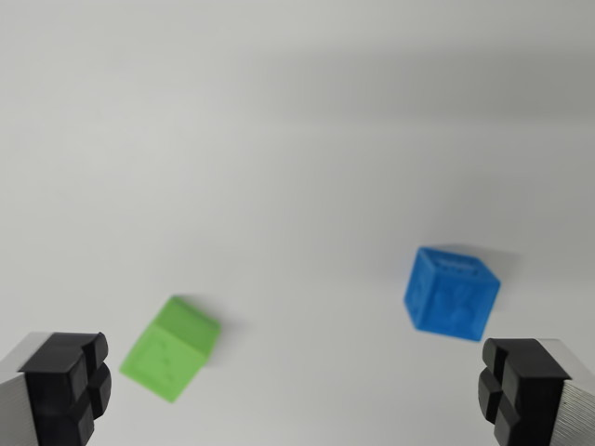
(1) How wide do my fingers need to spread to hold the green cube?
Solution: Best guess: 5.4 centimeters.
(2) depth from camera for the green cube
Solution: The camera is 38.8 centimeters from the green cube.
